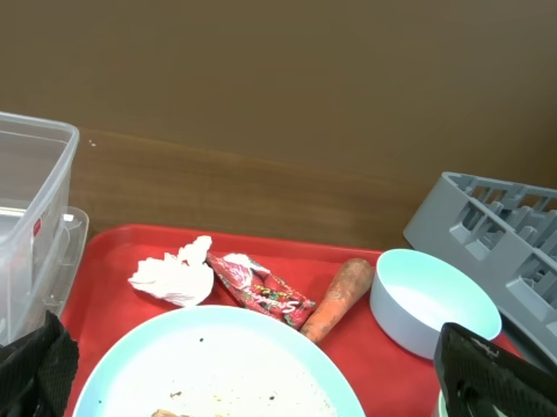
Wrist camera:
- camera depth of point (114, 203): 42.3 cm
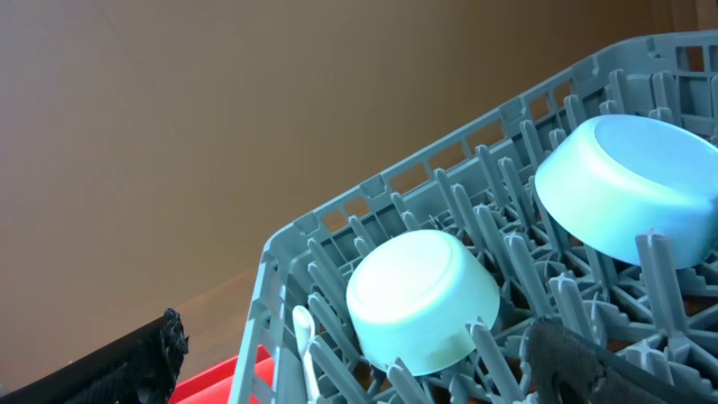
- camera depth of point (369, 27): 52.1 cm
